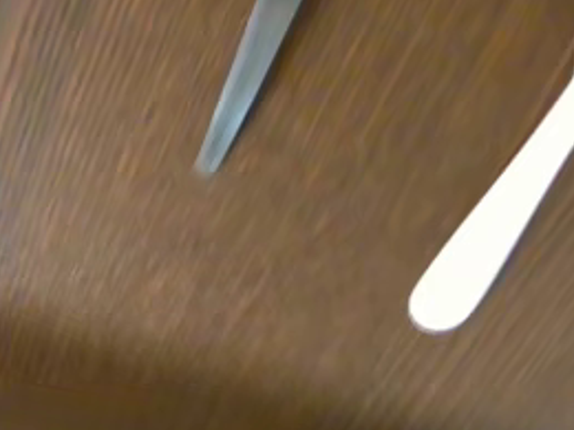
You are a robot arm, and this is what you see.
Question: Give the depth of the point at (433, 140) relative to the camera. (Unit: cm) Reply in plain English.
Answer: The point at (433, 140) sits about 21.8 cm away.

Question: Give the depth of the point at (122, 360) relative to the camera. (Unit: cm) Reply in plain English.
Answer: The point at (122, 360) sits about 23.9 cm away.

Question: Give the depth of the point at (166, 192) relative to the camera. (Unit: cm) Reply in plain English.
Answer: The point at (166, 192) sits about 21.5 cm away.

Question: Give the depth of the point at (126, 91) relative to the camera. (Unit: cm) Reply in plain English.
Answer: The point at (126, 91) sits about 20.0 cm away.

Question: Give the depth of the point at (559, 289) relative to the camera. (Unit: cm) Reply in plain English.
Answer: The point at (559, 289) sits about 25.0 cm away.

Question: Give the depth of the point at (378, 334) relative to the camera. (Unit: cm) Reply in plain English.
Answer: The point at (378, 334) sits about 24.7 cm away.

